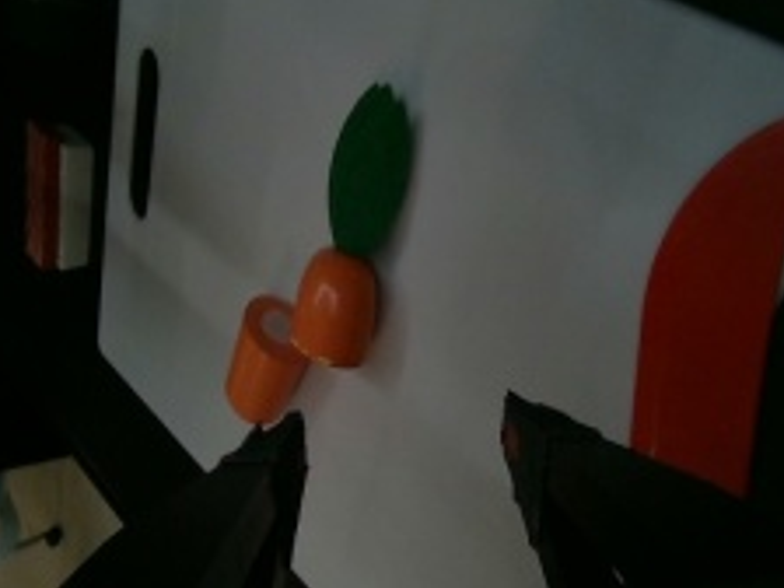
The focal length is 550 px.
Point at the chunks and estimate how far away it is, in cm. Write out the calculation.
Pixel: (306, 330)
Edge pixels: (295, 300), (377, 317)
Apparent size = √((377 - 295)² + (317 - 300)²) = 84 px
Real size ≈ 3.8 cm
Depth = focal length · real size / apparent size = 550 · 3.8 / 84 = 24.9 cm
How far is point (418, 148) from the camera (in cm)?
23.8
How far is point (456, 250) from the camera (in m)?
0.23
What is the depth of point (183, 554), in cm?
8.2
